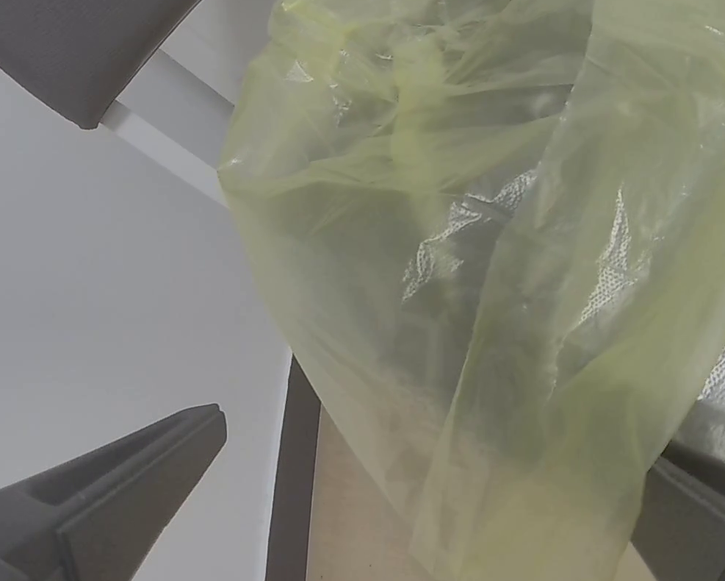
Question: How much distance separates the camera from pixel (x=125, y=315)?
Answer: 606 millimeters.

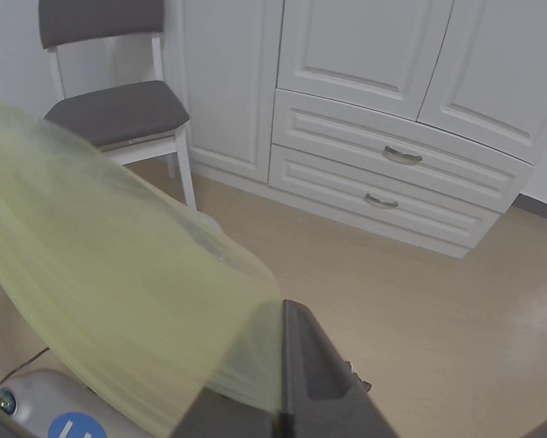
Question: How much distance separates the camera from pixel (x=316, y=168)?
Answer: 766 millimeters.

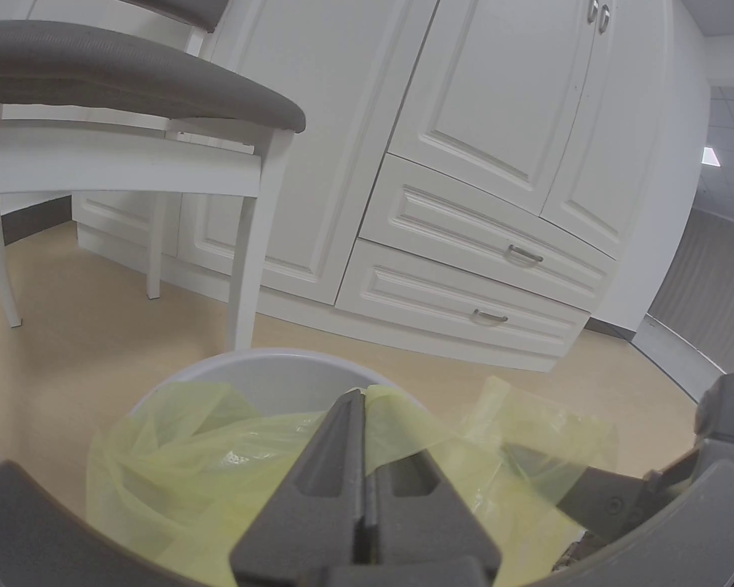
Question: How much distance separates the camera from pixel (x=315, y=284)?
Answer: 583 millimeters.

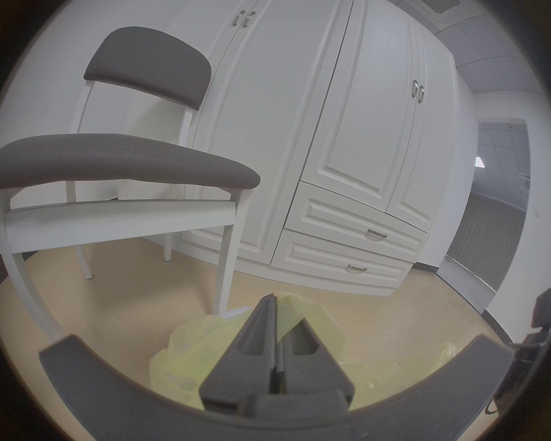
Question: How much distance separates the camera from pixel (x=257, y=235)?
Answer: 566 millimeters.

